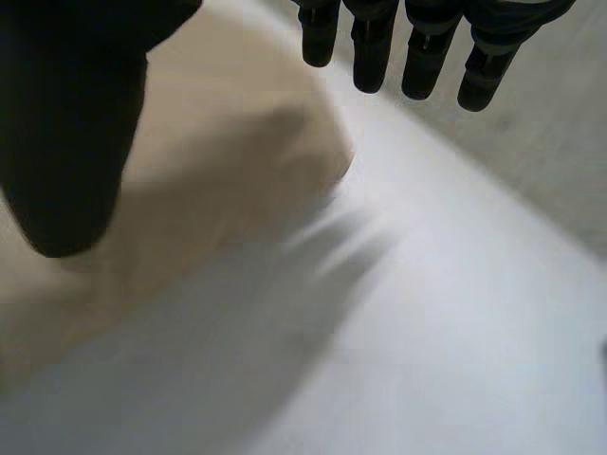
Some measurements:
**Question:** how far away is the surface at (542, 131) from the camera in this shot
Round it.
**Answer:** ~53 centimeters

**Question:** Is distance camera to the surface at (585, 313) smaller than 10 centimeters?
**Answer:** nope

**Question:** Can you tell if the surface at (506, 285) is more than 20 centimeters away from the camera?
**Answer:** yep

